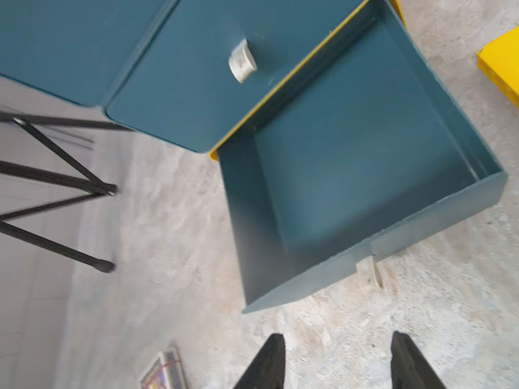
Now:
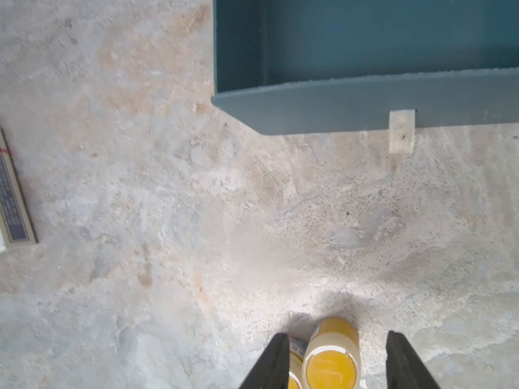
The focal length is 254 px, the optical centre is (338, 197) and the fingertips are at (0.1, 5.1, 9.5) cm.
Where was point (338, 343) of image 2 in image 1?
out of view
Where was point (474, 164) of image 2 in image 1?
[463, 263]
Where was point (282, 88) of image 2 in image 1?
[283, 285]
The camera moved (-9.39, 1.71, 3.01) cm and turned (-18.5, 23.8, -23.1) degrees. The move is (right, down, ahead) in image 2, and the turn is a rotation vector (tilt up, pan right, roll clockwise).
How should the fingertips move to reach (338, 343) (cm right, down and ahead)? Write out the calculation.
Match in image 1: out of view, so can't triangulate
Depth: about 14.7 cm
Right of the camera: about 0.1 cm
Down from the camera: about 7.9 cm
From the fingertips = (right, down, depth) - fingertips = (0.1, 7.9, 14.7) - (0.1, 5.1, 9.5) = (0.0, 2.8, 5.2) cm
Would closing now pinch that exact spot? no
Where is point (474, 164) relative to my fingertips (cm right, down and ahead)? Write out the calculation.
Match in image 1: (463, 263)
Lens distortion: small
Without the rotation = (463, 263) rotated by (18.5, -23.8, 23.1) degrees = (333, 197)
Shift in x = 333 - 474 = -141 px
Pixels from centre = 333 - 338 = -5 px
Depth = (focal length * move right - pixels from centre * move ahead) / shift = (254 * (-9.39) - (-5) * 3.01) / (-141) = (-2385.06 - (-15.05)) / (-141) = -2370.01 / (-141) = 16.8 cm
Right of the camera: about 9.0 cm
Down from the camera: about -2.0 cm
From the fingertips = (right, down, depth) - fingertips = (9.0, -2.0, 16.8) - (0.1, 5.1, 9.5) = (8.9, -7.1, 7.3) cm
Would closing now pinch that exact spot? no
